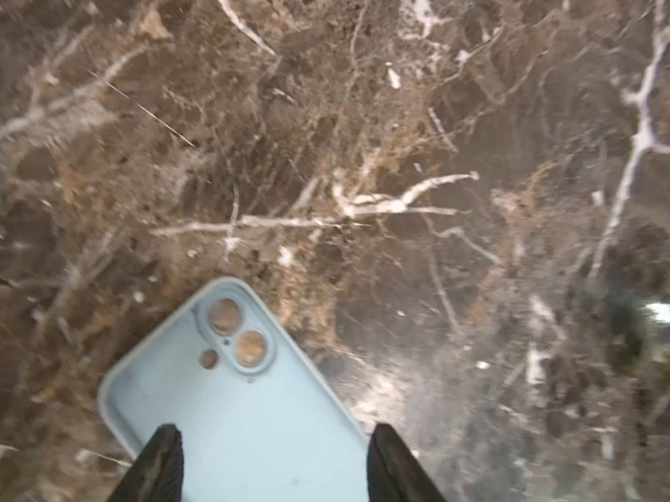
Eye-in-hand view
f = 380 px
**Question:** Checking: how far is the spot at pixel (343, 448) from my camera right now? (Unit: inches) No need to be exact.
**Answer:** Close to 7 inches.

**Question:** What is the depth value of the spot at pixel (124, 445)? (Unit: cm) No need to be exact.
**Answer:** Looks like 15 centimeters.

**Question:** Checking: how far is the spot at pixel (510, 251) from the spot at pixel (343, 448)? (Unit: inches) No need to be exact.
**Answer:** It's about 5 inches.

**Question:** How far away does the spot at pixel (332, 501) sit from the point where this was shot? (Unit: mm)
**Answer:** 177 millimeters.

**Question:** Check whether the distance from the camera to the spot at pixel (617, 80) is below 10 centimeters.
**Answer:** no

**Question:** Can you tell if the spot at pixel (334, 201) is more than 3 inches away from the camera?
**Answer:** yes

